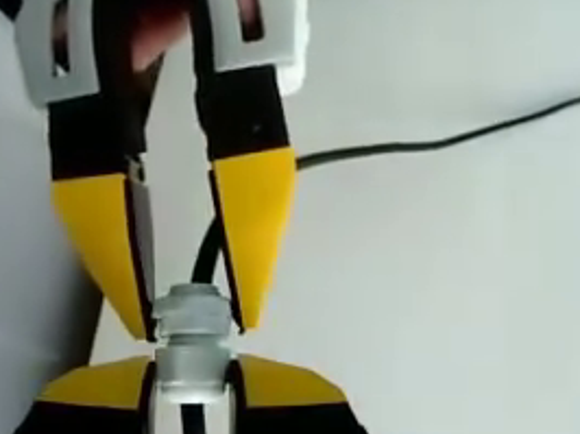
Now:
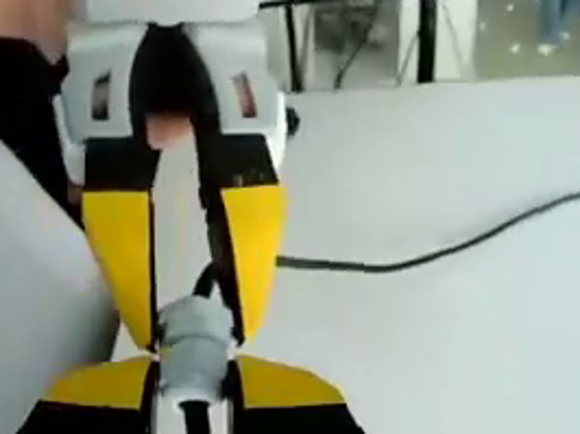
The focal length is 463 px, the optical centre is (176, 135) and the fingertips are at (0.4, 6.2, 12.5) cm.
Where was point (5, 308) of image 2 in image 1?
[4, 189]
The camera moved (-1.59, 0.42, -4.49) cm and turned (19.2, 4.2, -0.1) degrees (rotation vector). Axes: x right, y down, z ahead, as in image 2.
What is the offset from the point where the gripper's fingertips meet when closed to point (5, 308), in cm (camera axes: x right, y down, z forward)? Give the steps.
In image 1: (4, 189)
Lens distortion: too large to triangulate
Depth: about 32.1 cm
Right of the camera: about -13.1 cm
Down from the camera: about 13.3 cm
Offset = (right, down, depth) - fingertips = (-13.1, 13.3, 32.1) - (0.4, 6.2, 12.5) = (-13.5, 7.1, 19.6) cm
Is that point where the fingertips would close? no
